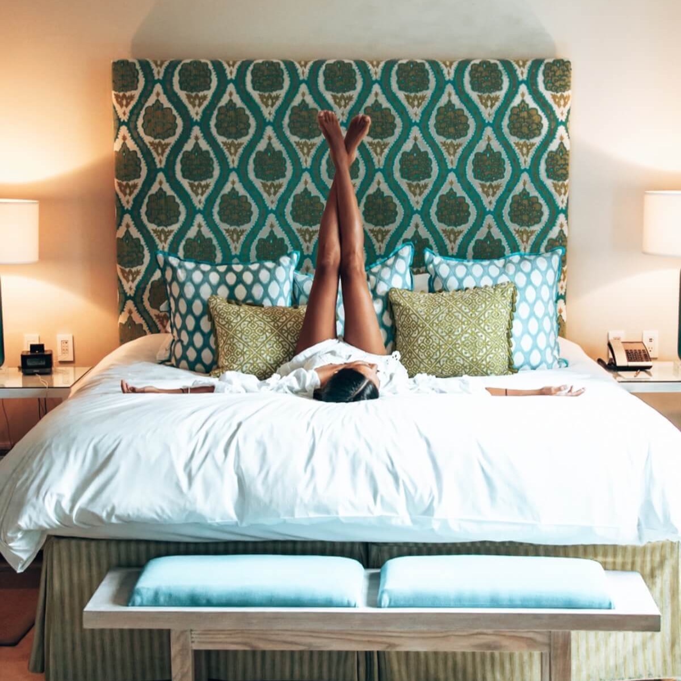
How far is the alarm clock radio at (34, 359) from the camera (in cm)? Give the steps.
Opposite edges: (20, 359), (53, 359)
True size across the view ≈ 14.2 cm
Size in the image = 53 - 20 = 33 px
Focal length ≈ 940 px
Depth = focal length · true size / size in the image = 940 · 14.2 / 33 = 404.5 cm
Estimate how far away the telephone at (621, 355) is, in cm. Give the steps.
Opposite edges: (597, 360), (652, 363)
True size across the view ≈ 23.0 cm
Size in the image = √((652 - 597)² + (363 - 360)²) = 55 px
Depth = focal length · true size / size in the image = 940 · 23.0 / 55 = 393.1 cm
